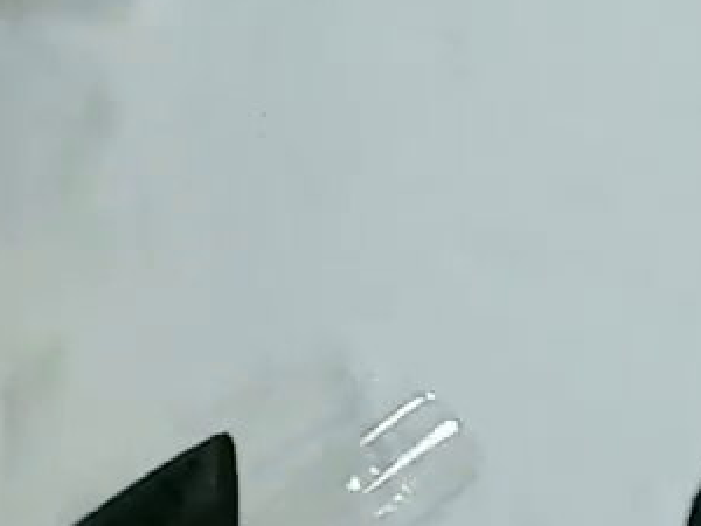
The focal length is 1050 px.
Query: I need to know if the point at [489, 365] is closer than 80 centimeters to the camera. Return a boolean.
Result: True
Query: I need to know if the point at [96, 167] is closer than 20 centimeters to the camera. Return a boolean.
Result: False
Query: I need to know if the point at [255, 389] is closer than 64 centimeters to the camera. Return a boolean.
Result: True
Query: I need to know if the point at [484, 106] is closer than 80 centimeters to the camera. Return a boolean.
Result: True
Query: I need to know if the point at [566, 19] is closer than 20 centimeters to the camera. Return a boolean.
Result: False
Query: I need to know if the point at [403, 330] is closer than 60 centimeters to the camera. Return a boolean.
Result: True
